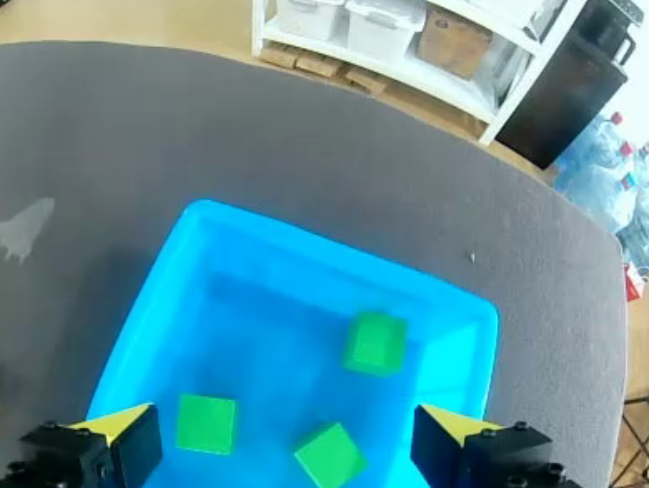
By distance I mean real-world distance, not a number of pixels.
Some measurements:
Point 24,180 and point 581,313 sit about 0.532 m from each other.
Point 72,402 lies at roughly 0.169 m from the camera.
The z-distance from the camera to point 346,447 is 0.154 m.
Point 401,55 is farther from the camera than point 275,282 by 1.048 m.
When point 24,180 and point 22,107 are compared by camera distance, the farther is point 22,107.
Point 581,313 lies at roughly 0.257 m from the camera.
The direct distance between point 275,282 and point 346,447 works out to 0.100 m.
